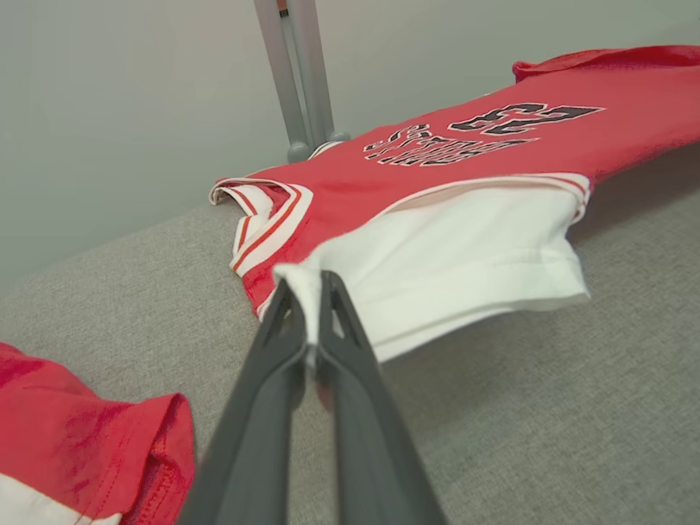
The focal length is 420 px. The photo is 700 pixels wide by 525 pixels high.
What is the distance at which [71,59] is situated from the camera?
0.479m

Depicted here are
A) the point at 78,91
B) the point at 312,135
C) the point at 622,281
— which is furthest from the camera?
the point at 312,135

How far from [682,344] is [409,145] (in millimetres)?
221

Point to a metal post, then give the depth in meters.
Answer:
(289, 53), 0.612 meters

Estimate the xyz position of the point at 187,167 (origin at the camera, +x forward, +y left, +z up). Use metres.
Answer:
(0.628, 0.250, 0.148)

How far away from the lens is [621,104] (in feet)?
1.071

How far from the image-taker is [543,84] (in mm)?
417

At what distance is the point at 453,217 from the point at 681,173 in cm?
21.7

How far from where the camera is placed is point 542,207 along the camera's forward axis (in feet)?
0.555

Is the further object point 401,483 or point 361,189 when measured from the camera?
point 361,189

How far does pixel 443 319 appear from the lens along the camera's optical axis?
0.412ft

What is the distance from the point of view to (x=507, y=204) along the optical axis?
0.169m

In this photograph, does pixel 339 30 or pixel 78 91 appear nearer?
pixel 78 91

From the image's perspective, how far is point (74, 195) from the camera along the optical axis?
56.5 centimetres

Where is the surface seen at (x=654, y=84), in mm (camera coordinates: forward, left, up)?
(356, -240, 141)

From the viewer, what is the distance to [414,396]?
19.4cm

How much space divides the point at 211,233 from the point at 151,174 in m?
0.364
